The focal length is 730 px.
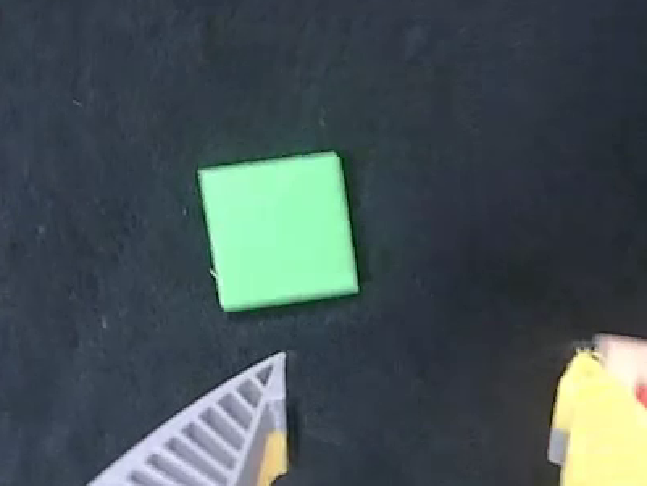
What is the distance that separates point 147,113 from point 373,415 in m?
0.095

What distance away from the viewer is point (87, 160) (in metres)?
0.181

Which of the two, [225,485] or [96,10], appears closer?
[225,485]

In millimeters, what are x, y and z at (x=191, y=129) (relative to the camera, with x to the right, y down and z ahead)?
(-32, -28, 182)

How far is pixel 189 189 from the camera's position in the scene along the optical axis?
18.3cm

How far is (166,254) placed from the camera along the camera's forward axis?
184 millimetres

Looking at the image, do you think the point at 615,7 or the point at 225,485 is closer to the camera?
the point at 225,485

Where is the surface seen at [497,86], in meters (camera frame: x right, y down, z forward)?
(0.044, -0.040, 0.186)

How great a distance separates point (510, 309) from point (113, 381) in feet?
0.340

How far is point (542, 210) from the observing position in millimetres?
190

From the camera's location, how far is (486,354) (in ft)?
0.629

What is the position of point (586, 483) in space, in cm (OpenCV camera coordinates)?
(3.4, 3.1, 9.4)

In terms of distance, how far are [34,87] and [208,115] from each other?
41 mm

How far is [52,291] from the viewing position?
183 mm

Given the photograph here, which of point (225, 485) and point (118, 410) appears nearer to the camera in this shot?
point (225, 485)

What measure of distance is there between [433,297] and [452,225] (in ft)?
0.064

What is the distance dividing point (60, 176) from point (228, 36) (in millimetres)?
53

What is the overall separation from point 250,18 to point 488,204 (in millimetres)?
75

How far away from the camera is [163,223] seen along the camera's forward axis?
0.601 feet

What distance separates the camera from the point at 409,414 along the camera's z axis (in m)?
0.191

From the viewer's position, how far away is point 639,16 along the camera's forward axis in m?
0.187
